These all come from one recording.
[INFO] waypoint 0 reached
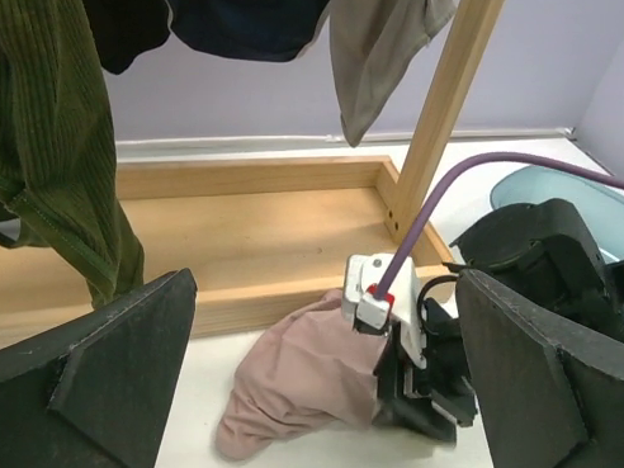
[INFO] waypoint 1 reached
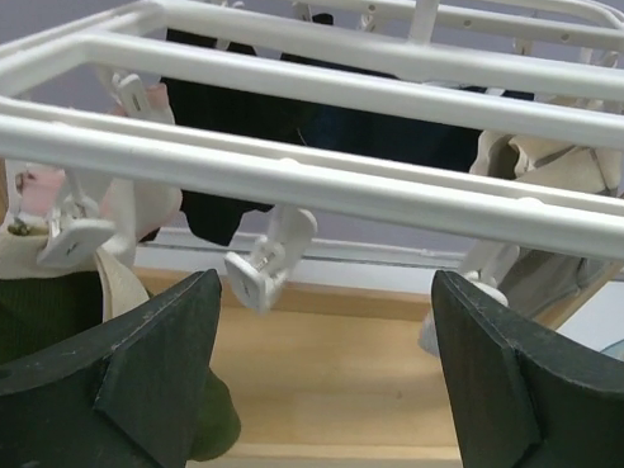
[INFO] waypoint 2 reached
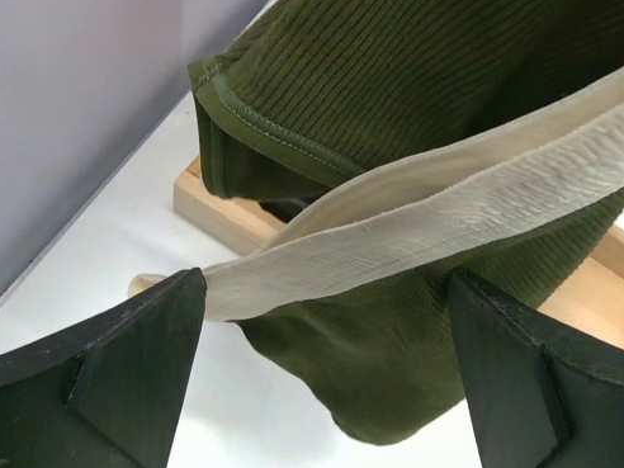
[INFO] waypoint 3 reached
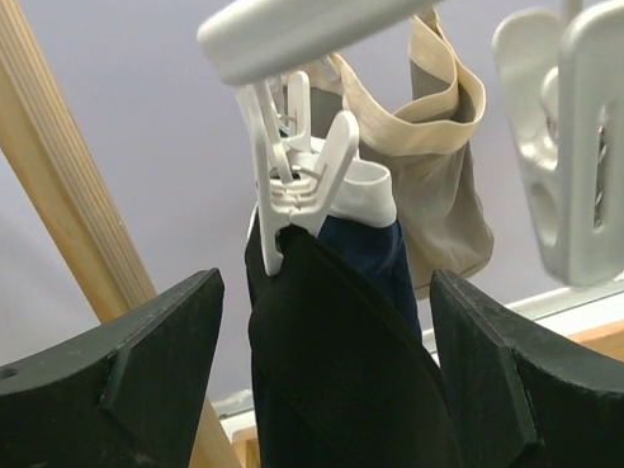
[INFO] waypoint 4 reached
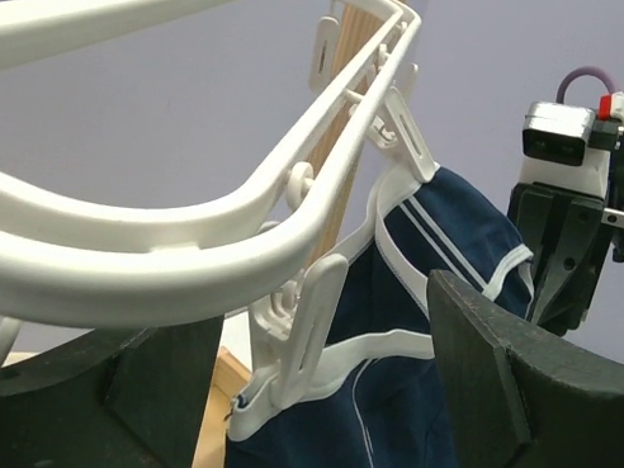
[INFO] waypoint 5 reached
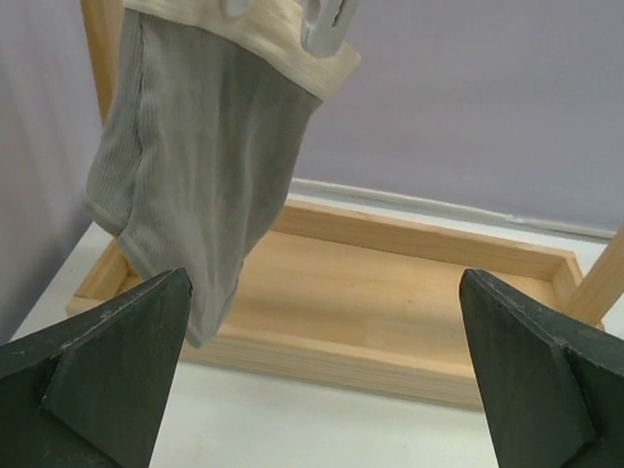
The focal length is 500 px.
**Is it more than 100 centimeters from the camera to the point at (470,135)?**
no

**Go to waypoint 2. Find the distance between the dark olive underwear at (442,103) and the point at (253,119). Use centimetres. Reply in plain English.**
~4.7 centimeters

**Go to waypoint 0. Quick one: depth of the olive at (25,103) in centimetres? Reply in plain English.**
Maybe 14.5 centimeters.

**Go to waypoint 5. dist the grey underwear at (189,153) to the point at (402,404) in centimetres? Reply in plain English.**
approx 36.1 centimeters

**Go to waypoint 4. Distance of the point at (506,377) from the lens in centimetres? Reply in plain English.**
Estimated at 7.8 centimeters.

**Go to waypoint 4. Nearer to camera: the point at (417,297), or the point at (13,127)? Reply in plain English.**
The point at (417,297), it seems.

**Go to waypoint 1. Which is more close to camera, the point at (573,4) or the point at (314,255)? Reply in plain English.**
That would be the point at (573,4).

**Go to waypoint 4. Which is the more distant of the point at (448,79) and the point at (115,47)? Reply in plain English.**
The point at (448,79) is the farther one.

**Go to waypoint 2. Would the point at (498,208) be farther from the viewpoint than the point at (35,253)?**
no

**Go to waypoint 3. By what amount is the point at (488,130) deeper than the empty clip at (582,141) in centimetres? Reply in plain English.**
Roughly 48.1 centimeters farther from the camera.

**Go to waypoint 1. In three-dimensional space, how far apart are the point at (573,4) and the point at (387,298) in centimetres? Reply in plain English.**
My estimate is 45.2 centimeters.

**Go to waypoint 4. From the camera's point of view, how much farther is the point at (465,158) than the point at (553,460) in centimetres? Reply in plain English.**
About 87.7 centimeters.

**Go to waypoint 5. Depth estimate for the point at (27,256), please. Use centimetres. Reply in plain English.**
Depth: 54.8 centimeters.

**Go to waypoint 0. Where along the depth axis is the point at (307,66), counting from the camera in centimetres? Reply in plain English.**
I'd estimate 75.5 centimeters.

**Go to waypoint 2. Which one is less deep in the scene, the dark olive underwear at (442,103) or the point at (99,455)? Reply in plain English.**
The point at (99,455), I think.

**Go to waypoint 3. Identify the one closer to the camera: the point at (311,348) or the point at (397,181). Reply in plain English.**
It's the point at (311,348).

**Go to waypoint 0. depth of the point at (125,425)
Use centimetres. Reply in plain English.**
It's about 10.8 centimeters away.

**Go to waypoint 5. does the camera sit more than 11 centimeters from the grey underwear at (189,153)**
yes

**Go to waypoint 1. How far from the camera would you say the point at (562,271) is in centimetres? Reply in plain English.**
I'd estimate 40.4 centimeters.

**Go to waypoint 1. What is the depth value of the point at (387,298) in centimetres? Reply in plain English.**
About 70.2 centimeters.

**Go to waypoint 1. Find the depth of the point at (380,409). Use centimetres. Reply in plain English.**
It's roughly 62.9 centimeters from the lens.

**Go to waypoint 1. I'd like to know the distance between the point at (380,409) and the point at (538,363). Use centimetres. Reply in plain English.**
Roughly 59.2 centimeters.

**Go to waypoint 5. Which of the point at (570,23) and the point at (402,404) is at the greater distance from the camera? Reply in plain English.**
The point at (570,23) is farther.

